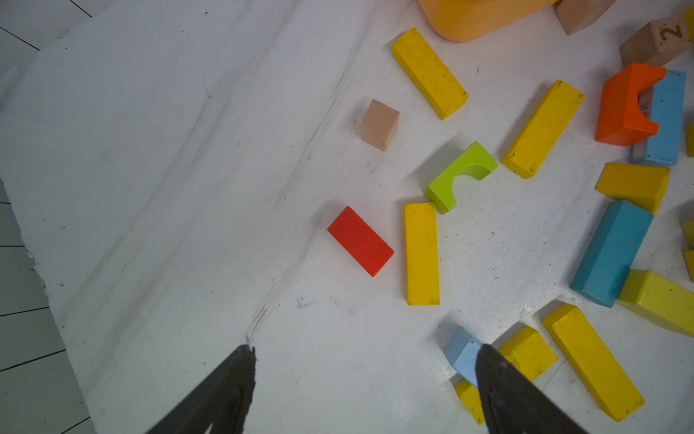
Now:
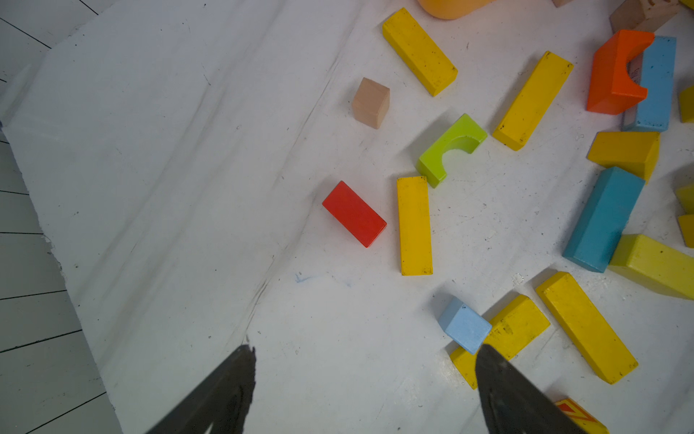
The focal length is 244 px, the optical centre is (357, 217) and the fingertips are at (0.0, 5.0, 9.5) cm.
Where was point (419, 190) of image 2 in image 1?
[427, 217]
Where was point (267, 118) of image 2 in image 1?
[270, 135]
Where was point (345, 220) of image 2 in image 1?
[351, 248]
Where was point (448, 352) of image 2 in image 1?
[453, 384]
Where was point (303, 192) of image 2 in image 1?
[307, 213]
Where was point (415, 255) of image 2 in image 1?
[422, 285]
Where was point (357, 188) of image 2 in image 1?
[363, 213]
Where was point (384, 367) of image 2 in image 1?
[388, 399]
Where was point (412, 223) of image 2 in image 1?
[420, 251]
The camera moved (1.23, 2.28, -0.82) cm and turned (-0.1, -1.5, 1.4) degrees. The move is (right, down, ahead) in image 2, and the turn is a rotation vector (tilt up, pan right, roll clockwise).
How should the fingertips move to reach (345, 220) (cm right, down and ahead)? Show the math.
Match in image 1: (351, 248)
Lens distortion: small, but non-square pixels can throw off triangulation
Depth ≈ 23.0 cm
Right of the camera = (x - centre x) * depth / focal length = (345 - 357) * 23.0 / 244 = -1.1 cm
Down from the camera = (y - centre y) * depth / focal length = (220 - 217) * 23.0 / 244 = 0.3 cm
Offset = (right, down, depth) - fingertips = (-1.1, 0.3, 23.0) - (0.0, 5.0, 9.5) = (-1.1, -4.7, 13.5) cm
Between the fingers? no
